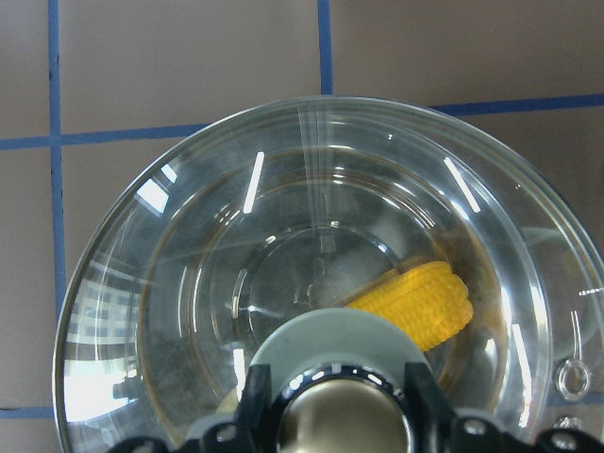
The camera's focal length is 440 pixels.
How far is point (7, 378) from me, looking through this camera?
15.0 inches.
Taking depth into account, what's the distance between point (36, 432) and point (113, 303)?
9.5 inches.
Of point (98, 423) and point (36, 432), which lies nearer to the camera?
Point (98, 423).
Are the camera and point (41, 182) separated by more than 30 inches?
Nope.
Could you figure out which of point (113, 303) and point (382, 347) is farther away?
Point (113, 303).
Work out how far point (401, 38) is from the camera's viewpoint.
14.4 inches.
